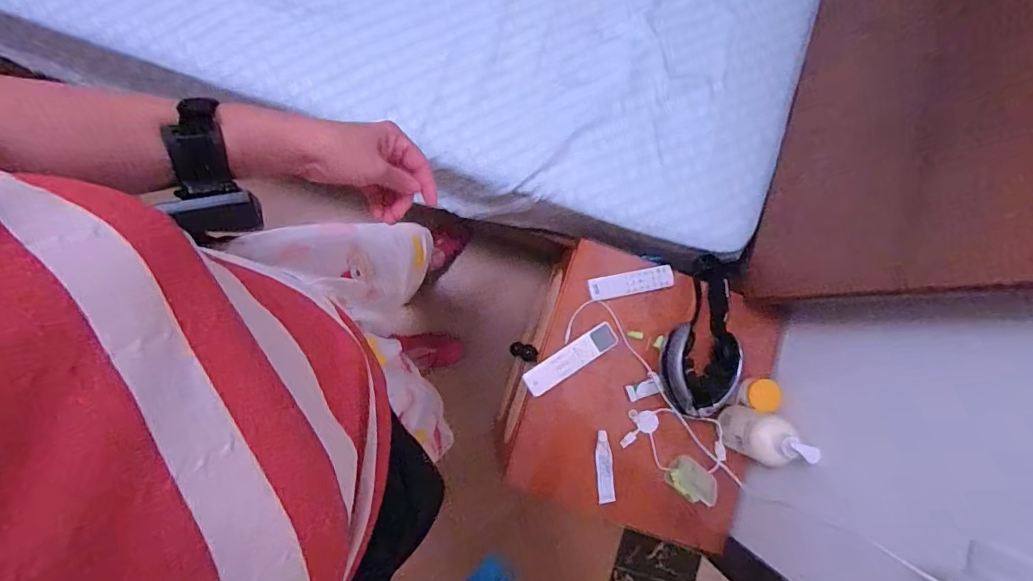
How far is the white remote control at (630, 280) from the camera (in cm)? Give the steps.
Edges: (589, 291), (673, 274)
Actual size across the line of sight ≈ 15.5 cm
Apparent size = √((673 − 589)² + (291 − 274)²) = 86 px
Focal length ≈ 480 px
Depth = focal length × actual size / apparent size = 480 × 15.5 / 86 = 86.5 cm
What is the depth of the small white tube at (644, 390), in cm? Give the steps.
Edges: (627, 395), (660, 382)
Actual size across the line of sight ≈ 6.3 cm
Apparent size = √((660 − 627)² + (395 − 382)²) = 35 px
Depth = focal length × actual size / apparent size = 480 × 6.3 / 35 = 86.4 cm
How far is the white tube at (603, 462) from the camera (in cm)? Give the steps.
Edges: (601, 430), (607, 503)
Actual size across the line of sight ≈ 12.9 cm
Apparent size = √((607 − 601)² + (503 − 430)²) = 73 px
Depth = focal length × actual size / apparent size = 480 × 12.9 / 73 = 84.8 cm
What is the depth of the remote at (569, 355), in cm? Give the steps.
Edges: (526, 387), (613, 329)
Actual size across the line of sight ≈ 18.2 cm
Apparent size = √((613 − 526)² + (387 − 329)²) = 105 px
Depth = focal length × actual size / apparent size = 480 × 18.2 / 105 = 83.2 cm
